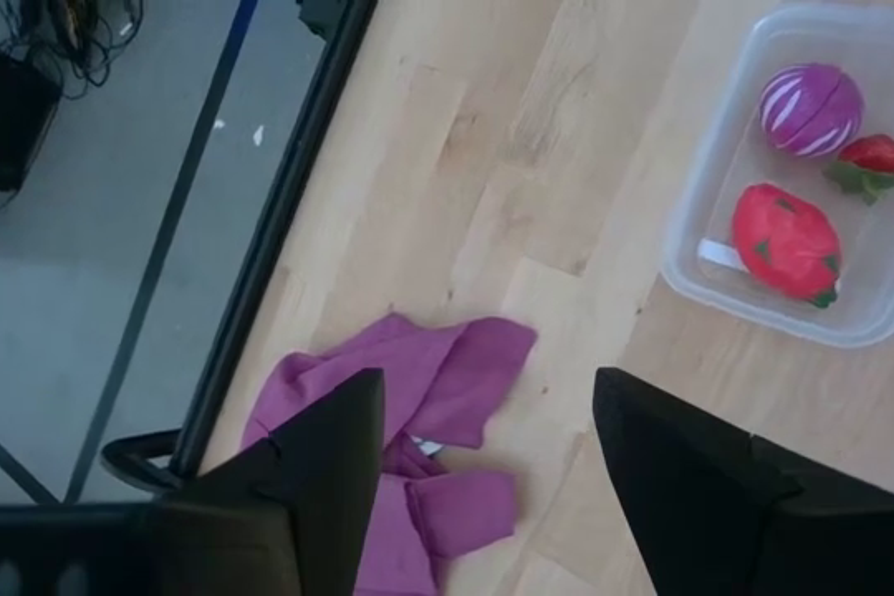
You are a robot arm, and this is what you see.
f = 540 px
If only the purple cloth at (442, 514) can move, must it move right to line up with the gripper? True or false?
True

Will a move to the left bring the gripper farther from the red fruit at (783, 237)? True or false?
True

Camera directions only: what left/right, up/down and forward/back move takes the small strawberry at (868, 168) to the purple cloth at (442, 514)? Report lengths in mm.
left by 245, down by 227, forward by 75

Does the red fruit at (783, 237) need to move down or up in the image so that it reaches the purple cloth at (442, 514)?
down

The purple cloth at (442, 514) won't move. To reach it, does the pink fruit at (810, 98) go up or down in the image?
down

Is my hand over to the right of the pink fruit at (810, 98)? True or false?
False

